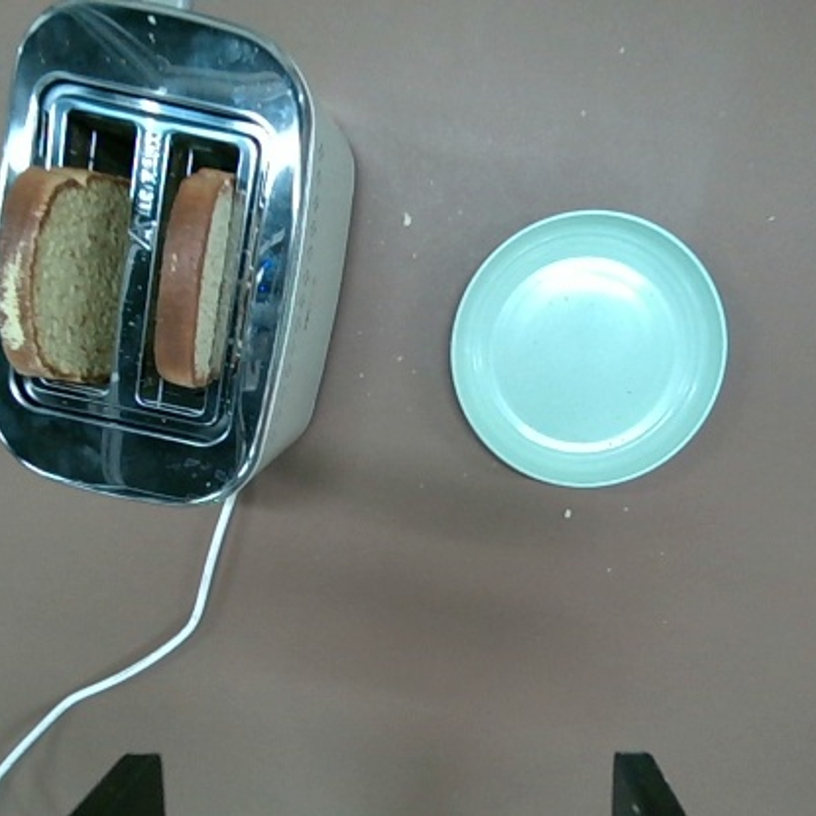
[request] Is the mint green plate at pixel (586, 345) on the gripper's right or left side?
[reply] Right.
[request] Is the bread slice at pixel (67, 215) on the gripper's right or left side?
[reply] Left.
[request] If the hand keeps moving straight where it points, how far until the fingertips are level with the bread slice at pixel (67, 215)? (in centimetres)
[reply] 21.4cm or so.
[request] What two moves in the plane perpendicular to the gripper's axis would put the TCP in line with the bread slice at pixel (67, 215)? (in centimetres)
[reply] Go 16.8cm to the left and 17.1cm up.
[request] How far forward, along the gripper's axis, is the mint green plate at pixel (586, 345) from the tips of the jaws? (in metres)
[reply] 0.414m along the approach axis.
